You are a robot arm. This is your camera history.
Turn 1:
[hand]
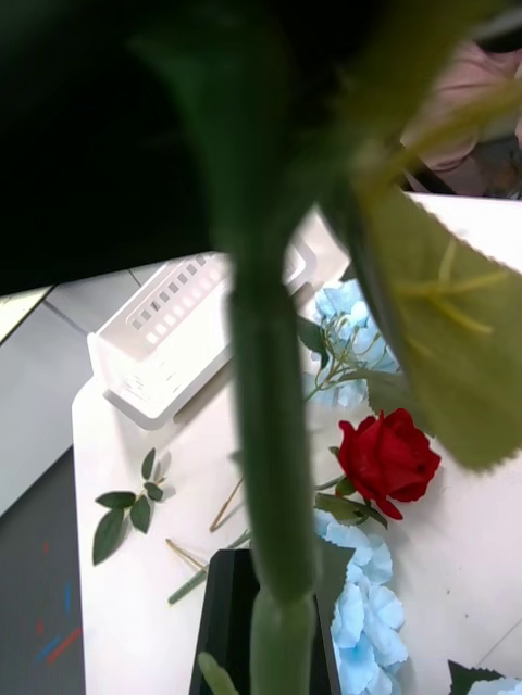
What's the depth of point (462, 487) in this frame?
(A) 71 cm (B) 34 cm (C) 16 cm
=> B
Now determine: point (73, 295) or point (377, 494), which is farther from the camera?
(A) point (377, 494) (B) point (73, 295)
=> B
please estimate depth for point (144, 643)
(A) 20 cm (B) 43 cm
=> B
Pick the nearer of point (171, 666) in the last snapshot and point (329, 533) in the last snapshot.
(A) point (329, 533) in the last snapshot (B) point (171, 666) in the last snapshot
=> A
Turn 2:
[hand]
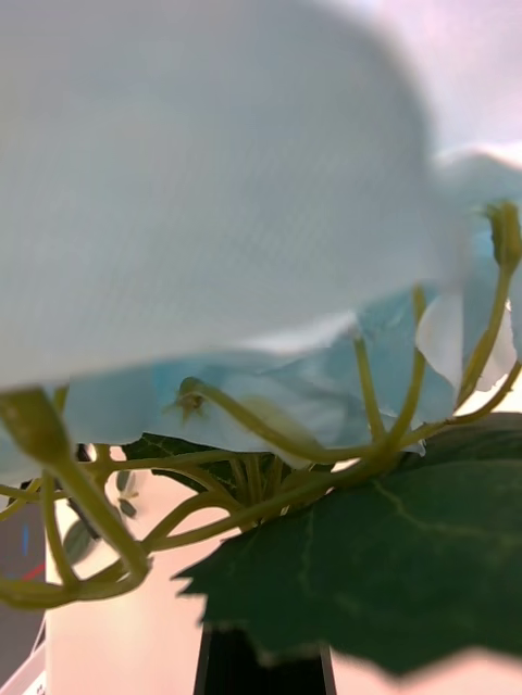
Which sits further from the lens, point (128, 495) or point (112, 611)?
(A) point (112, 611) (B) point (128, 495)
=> B
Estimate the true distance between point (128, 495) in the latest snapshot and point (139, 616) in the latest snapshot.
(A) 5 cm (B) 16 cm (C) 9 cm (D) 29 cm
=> B
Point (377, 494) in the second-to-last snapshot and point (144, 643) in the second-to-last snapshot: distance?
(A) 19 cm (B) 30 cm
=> B
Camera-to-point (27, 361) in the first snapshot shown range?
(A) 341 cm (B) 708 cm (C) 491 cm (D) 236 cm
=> D
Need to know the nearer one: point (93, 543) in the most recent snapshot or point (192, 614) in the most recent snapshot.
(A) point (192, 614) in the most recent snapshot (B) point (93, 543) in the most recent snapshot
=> A
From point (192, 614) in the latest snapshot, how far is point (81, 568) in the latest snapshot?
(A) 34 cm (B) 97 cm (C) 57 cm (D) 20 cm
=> D
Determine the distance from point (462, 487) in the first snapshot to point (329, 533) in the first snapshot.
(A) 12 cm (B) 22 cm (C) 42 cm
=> A
